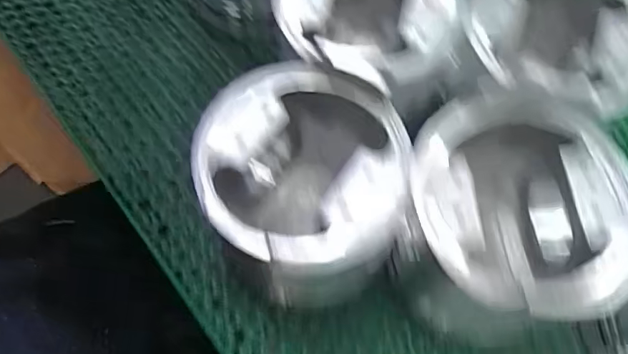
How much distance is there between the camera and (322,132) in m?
0.294

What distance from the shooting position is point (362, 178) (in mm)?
225

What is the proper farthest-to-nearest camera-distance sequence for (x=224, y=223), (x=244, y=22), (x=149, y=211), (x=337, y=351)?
(x=244, y=22)
(x=149, y=211)
(x=337, y=351)
(x=224, y=223)

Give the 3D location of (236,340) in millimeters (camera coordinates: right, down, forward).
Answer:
(-45, 95, 289)

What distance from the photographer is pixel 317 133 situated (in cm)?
29.6

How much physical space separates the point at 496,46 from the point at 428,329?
0.162 m

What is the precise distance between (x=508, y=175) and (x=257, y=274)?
0.508ft

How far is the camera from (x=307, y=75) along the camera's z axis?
24.8 centimetres

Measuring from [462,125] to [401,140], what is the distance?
0.103 feet

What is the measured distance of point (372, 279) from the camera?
0.296 meters

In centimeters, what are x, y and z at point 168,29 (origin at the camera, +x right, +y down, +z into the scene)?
(-11.4, -11.5, 38.9)

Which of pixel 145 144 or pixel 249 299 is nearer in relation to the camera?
pixel 249 299

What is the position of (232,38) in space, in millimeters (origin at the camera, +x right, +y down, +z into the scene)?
(-61, -104, 376)

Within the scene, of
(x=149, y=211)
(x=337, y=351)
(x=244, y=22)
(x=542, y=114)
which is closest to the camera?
(x=542, y=114)

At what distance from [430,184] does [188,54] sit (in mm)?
234

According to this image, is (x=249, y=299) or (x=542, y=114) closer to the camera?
(x=542, y=114)

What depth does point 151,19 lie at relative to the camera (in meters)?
0.391

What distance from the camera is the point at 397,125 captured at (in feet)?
0.752

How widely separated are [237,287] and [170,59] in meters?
0.183

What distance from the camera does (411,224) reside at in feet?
0.830

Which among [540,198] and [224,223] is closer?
[224,223]

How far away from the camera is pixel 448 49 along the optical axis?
25.4cm

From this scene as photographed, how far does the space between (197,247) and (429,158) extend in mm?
158
